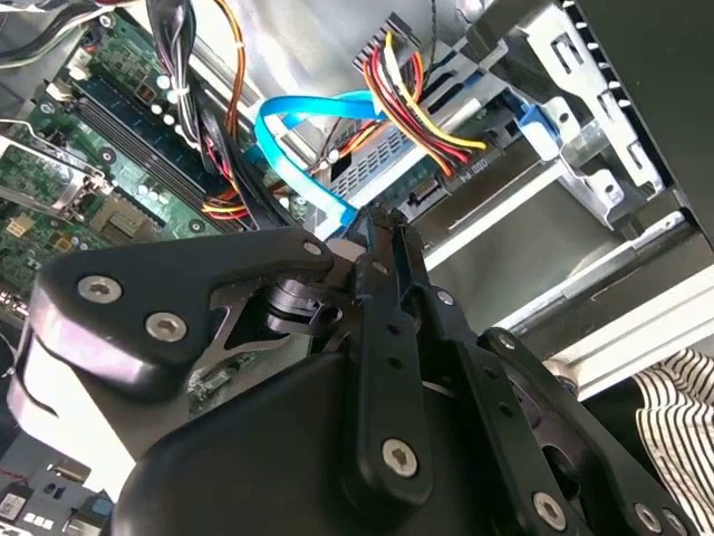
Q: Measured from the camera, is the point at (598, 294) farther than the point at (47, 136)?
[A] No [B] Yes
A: A
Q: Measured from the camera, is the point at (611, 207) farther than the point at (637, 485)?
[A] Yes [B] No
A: A
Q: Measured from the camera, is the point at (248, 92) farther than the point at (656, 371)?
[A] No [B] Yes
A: A
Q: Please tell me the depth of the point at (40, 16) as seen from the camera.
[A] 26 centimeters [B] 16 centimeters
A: A
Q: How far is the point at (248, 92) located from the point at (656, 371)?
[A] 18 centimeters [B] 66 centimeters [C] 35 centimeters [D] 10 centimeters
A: B
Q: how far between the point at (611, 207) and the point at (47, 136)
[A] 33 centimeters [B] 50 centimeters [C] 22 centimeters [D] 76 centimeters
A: A
